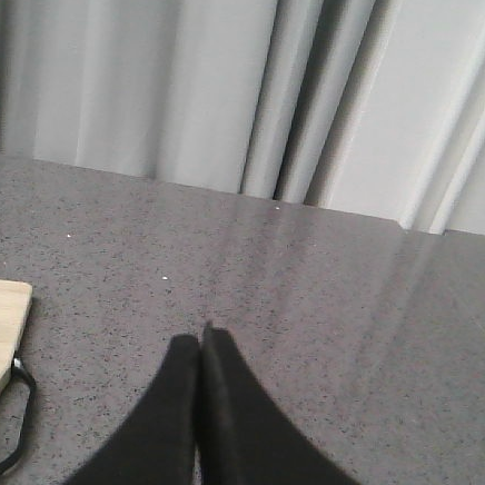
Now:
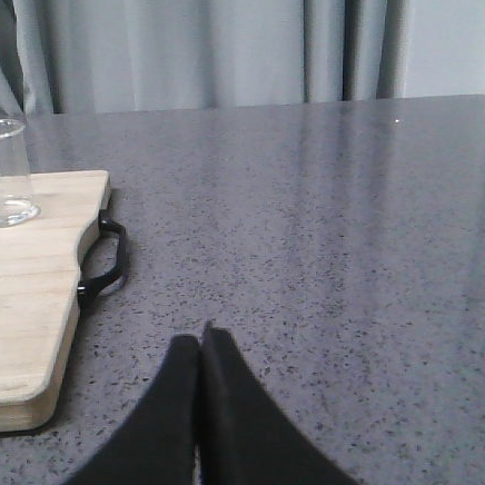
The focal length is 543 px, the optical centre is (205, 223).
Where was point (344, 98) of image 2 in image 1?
[276, 192]
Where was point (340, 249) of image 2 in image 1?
hidden
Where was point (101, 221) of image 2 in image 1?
[14, 366]
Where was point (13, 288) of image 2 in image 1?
out of view
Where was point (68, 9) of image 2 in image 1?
[25, 52]
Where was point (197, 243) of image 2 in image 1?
[102, 405]
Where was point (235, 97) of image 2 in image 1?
[176, 170]
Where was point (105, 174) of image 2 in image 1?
[28, 290]
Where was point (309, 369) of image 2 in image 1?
out of view
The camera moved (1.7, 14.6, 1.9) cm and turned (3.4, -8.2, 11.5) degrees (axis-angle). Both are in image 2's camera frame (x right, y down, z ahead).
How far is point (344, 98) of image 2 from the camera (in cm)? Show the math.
In image 1: (276, 192)
Lens distortion: small
Without the rotation = (276, 192) rotated by (-3.4, 8.2, -11.5) degrees = (352, 202)
Disparity in y = 202 - 98 = 104 px
Pixels from centre = 202 - 223 = -21 px
Depth = (focal length * move down - pixels from centre * move ahead) / disparity = (543 * 14.6 - (-21) * 1.9) / 104 = (7927.8 - (-39.9)) / 104 = 7967.7 / 104 = 76.6 cm
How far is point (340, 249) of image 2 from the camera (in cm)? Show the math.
In image 1: hidden, so can't triangulate
Estimated depth: about 34.7 cm
